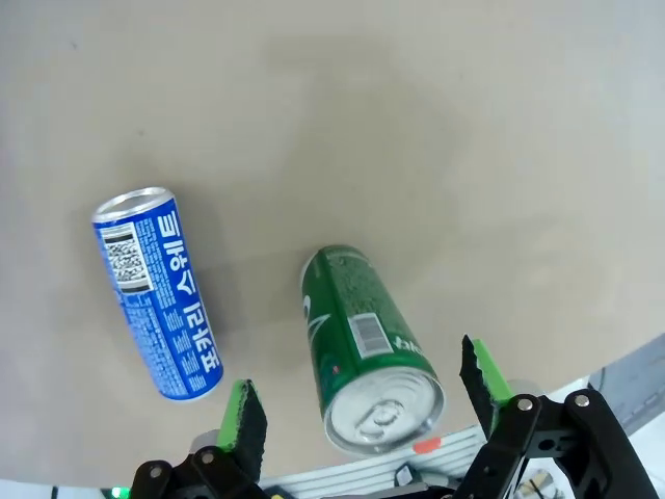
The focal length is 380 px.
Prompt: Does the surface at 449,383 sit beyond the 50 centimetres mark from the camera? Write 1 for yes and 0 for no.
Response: 0

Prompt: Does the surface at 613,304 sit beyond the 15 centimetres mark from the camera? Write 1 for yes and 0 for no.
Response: 1

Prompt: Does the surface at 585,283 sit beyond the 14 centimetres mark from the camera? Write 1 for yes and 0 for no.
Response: 1

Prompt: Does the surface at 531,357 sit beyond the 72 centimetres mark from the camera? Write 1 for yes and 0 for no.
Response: 0

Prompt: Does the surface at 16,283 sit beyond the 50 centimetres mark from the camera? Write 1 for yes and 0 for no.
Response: 0

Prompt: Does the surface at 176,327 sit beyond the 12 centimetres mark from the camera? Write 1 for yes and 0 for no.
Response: 1

